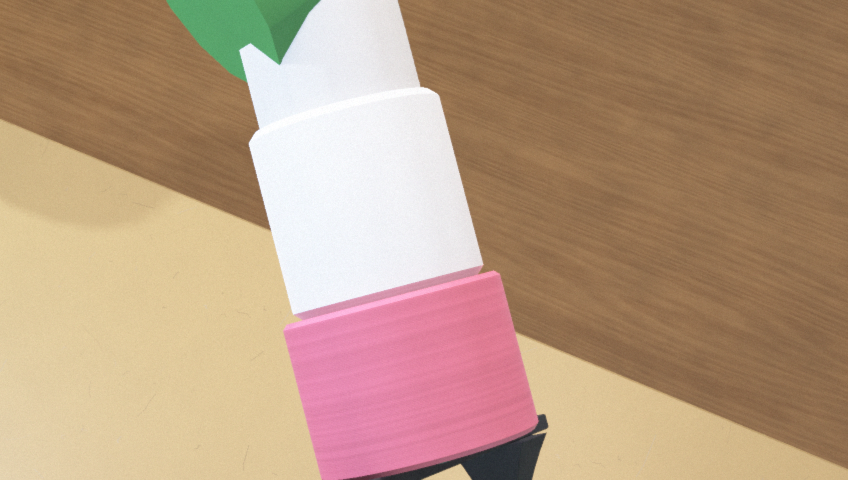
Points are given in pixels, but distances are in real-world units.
- dist the point at x=630, y=122 to the point at x=248, y=203: 0.44 meters
- the point at x=447, y=115 z distance from camera: 1.81 meters
- spatial distance the point at x=799, y=93 to the point at x=447, y=115: 0.40 meters
- the point at x=363, y=181–the point at x=163, y=71 distance: 1.30 meters
- the point at x=363, y=181 observed depth: 0.57 meters
- the point at x=799, y=93 camera depth: 1.84 meters
